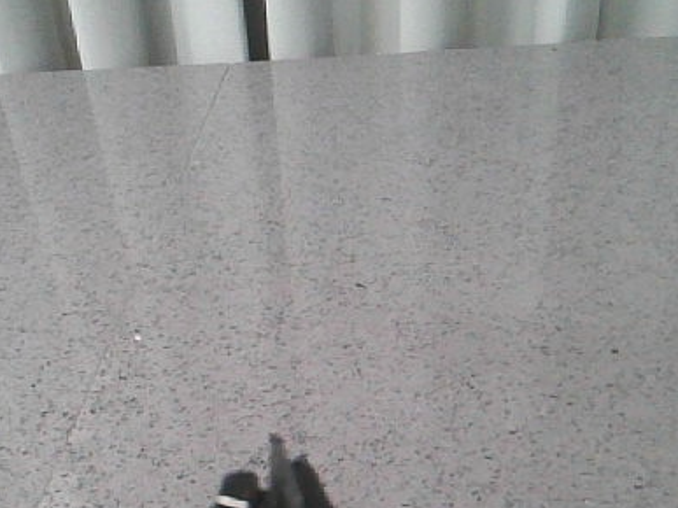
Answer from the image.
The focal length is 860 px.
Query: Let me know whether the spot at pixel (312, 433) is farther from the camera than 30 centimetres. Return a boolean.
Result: True
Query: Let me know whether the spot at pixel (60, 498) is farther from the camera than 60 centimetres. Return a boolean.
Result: False
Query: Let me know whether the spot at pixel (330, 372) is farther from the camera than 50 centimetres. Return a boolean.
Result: False
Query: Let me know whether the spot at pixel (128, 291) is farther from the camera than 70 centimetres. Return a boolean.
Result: False
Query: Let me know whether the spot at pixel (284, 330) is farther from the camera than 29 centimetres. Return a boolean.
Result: True
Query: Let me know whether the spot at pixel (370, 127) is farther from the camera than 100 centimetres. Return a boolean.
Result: False
